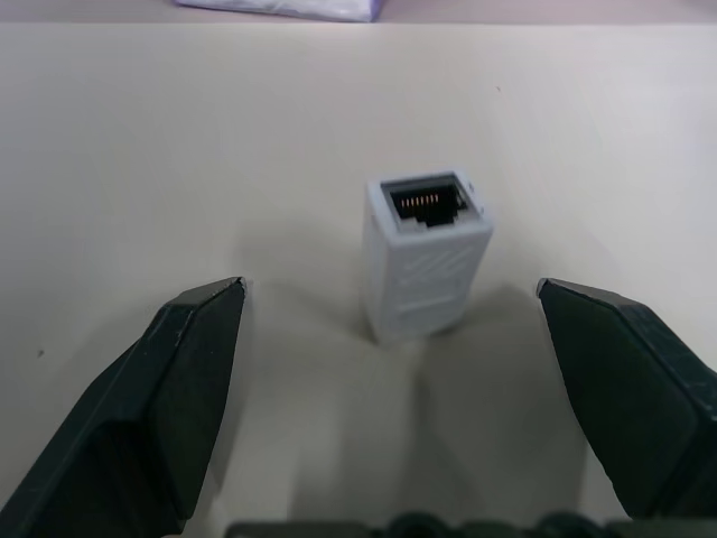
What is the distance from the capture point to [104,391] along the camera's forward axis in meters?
0.061

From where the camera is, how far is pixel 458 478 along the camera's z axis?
0.082 metres

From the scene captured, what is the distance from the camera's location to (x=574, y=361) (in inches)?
3.29

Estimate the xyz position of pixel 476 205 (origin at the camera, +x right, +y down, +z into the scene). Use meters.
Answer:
(0.022, -0.012, 0.084)

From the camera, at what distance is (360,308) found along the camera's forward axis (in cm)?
10.2

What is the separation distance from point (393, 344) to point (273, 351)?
2.6cm

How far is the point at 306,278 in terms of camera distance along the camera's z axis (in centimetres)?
10.6

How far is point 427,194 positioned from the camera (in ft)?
0.285

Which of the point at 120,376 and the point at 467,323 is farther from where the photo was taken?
the point at 467,323

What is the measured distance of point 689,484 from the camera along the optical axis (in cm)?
6.0

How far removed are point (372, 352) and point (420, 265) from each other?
26 mm

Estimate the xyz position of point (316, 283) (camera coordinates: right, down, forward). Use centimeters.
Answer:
(-1.0, 0.3, 10.5)

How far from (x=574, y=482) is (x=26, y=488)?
8.7 centimetres

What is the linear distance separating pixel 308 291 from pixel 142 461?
52 mm

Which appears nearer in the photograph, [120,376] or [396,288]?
[120,376]

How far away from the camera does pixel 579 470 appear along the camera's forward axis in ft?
0.274

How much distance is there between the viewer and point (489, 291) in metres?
0.106

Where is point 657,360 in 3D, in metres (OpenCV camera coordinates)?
(0.044, 0.013, 0.064)

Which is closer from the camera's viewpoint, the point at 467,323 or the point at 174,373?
the point at 174,373

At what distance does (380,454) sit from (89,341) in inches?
2.58
